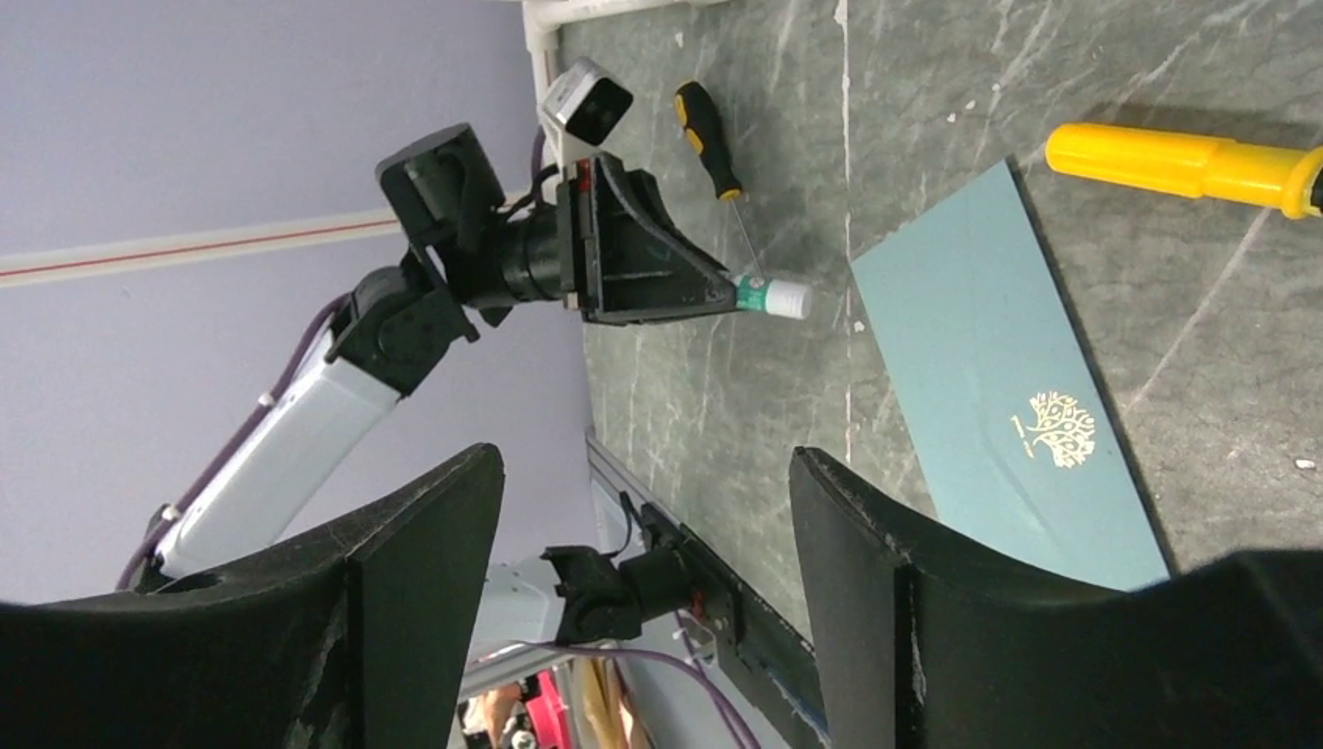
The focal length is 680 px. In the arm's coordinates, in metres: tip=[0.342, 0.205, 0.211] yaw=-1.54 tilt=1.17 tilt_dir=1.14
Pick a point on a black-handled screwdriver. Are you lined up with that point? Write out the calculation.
Black-handled screwdriver: pixel (696, 108)
Where the gripper would land, going straight down: (1196, 316)
Offset right in the image ~ -0.313 m
Offset up in the image ~ 0.044 m
Image right, in the arm's axes = (cos(yaw), sin(yaw)) = (cos(-1.54), sin(-1.54)) = (0.031, -1.000)
Image up, in the arm's axes = (-sin(yaw), cos(yaw)) = (1.000, 0.031)
Move = offset right * image right + offset up * image up = -0.313 * (0.031, -1.000) + 0.044 * (1.000, 0.031) = (0.034, 0.314) m
New position = tip + move = (0.342, 0.205) + (0.034, 0.314) = (0.376, 0.519) m
Length of the move = sqrt(0.034**2 + 0.314**2) = 0.316 m
Lined up (within 0.02 m)? 0.316 >= 0.02, so no
